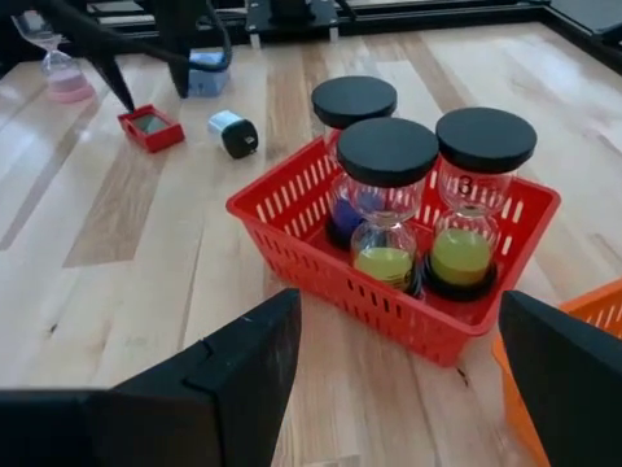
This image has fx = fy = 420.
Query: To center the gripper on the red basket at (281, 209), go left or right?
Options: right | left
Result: left
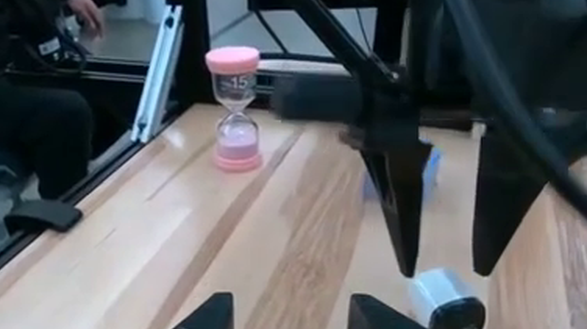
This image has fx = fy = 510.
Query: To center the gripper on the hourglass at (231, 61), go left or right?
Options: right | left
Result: left
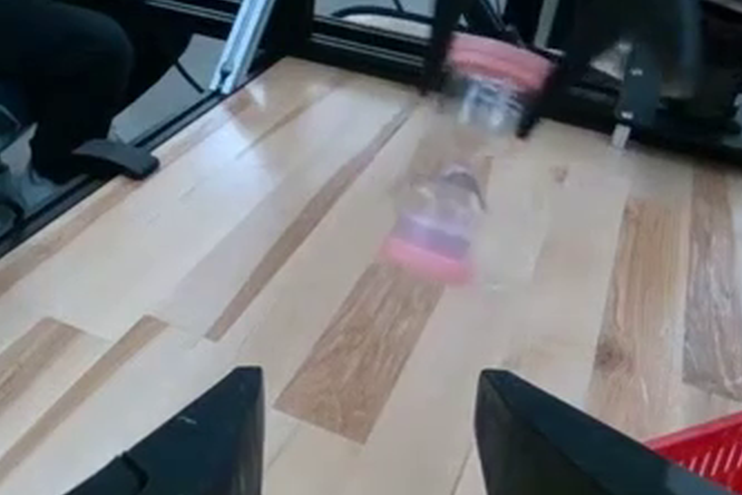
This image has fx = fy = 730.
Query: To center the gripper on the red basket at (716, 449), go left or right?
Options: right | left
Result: right
